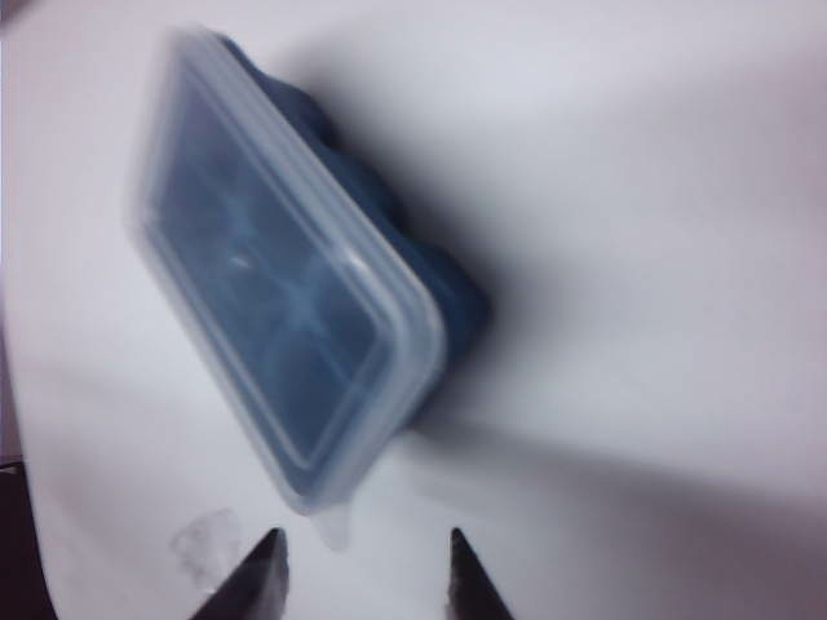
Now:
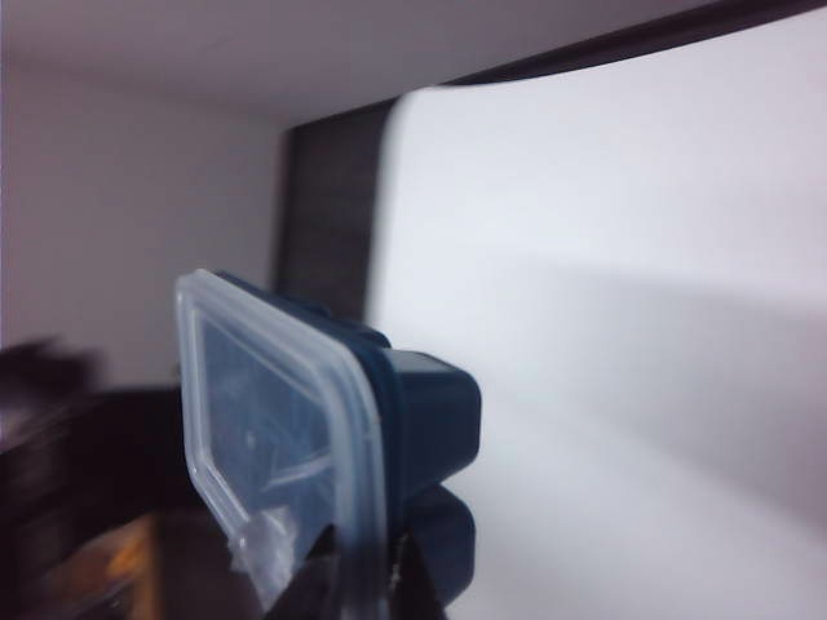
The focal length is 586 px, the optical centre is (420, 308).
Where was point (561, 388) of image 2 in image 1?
[144, 320]
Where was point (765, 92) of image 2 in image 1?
out of view
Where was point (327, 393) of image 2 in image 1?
moved
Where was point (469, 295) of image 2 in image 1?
[65, 262]
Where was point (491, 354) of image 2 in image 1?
[94, 317]
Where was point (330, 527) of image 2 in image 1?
on the gripper
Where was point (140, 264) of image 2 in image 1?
out of view
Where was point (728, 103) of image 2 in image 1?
out of view
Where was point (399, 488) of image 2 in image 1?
on the gripper
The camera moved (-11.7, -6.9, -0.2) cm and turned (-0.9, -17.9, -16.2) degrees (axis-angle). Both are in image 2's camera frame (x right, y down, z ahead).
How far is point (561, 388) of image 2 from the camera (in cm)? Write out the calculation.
Match in image 1: (144, 320)
Lens distortion: small
Without the rotation = (144, 320) rotated by (0.9, 17.9, 16.2) degrees = (350, 264)
Disparity in x = 350 − 561 = -211 px
Pixels from centre = 350 − 420 = -70 px
Depth = (focal length × move right − pixels from centre × move ahead) / disparity = (586 × (-11.7) − (-70) × (-0.2)) / (-211) = (-6856.2 − 14) / (-211) = -6870.2 / (-211) = 32.6 cm
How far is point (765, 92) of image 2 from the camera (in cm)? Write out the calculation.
Match in image 1: out of view, so can't triangulate
Depth ≈ 23.5 cm
